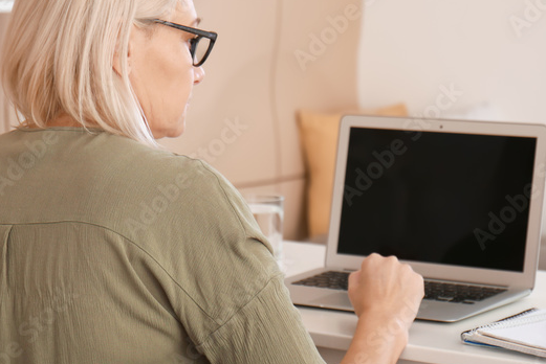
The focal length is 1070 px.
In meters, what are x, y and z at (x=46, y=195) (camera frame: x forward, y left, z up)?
(1.26, 0.27, -0.02)

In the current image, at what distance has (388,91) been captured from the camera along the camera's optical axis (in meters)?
4.16

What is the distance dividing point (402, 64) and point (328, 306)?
8.28 feet

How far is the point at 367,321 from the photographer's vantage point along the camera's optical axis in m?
1.49

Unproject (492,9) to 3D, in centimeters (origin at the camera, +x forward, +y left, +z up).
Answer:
(388, -80, 63)

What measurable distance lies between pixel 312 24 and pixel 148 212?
9.38 feet

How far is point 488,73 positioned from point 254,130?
895mm

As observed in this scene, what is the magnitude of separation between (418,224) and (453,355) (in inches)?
17.9

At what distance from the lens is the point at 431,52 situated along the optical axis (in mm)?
4042

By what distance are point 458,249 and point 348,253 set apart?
0.68 feet

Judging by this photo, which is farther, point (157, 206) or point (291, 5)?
point (291, 5)

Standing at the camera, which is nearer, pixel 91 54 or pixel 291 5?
pixel 91 54

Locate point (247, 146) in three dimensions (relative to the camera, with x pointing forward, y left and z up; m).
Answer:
(3.75, 0.09, 0.12)

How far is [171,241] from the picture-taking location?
3.94 ft

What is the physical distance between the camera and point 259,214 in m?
2.02

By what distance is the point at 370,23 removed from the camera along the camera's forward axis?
13.7 ft

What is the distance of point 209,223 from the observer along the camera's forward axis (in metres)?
1.21

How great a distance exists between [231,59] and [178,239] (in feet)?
8.27

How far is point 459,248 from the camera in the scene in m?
1.86

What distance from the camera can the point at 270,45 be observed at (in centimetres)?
382
